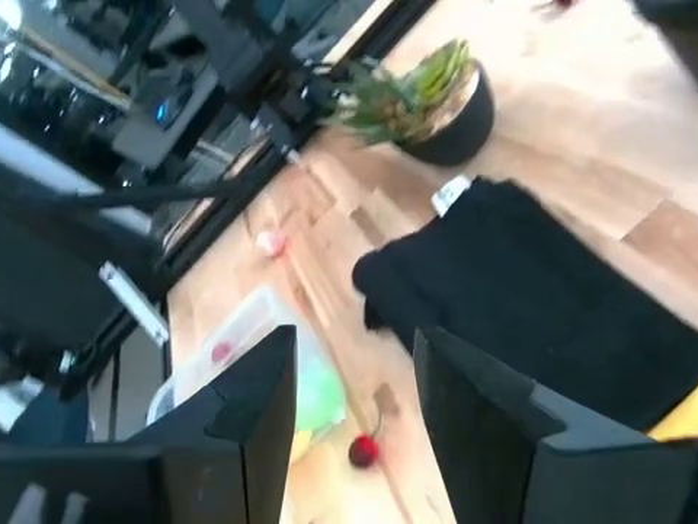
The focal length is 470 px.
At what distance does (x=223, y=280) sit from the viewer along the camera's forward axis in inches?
25.65

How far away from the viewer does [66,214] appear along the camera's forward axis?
64.2 cm

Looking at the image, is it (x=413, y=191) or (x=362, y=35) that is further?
(x=362, y=35)

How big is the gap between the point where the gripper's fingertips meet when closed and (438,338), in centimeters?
2.0

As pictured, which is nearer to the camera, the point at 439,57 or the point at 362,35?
the point at 439,57

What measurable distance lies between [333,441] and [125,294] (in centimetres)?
45.1

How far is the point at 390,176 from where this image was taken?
0.519 meters

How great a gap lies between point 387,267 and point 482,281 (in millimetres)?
85

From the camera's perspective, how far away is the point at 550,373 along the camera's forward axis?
0.955ft

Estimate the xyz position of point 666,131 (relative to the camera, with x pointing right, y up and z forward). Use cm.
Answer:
(21.9, 9.0, 33.9)

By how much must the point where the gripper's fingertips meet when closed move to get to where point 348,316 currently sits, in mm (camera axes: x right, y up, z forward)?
(-5, -33, 337)

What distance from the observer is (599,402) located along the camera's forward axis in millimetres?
267

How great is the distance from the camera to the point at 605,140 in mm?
367

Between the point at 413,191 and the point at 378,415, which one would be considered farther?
the point at 413,191

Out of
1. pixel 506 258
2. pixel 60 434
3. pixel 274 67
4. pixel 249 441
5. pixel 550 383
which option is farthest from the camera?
pixel 60 434

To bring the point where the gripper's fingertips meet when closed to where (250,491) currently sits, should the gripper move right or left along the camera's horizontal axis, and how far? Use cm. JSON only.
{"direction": "left", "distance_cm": 1.7}

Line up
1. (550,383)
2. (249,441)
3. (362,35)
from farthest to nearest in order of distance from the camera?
1. (362,35)
2. (550,383)
3. (249,441)

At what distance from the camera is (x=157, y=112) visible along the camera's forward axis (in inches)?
44.29

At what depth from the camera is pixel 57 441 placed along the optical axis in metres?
1.487

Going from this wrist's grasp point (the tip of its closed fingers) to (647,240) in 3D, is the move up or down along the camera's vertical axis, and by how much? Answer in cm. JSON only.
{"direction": "up", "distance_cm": 3.2}

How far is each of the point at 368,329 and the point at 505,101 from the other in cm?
25.6

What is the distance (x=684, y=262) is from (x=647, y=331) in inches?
2.03

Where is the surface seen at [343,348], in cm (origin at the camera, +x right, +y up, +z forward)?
(-0.6, -7.9, 43.0)

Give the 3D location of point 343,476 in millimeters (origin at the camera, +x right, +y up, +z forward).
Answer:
(-5, -164, 359)

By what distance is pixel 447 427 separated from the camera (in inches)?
3.41

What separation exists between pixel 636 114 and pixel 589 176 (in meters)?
0.058

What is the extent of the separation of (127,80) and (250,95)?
311.7 cm
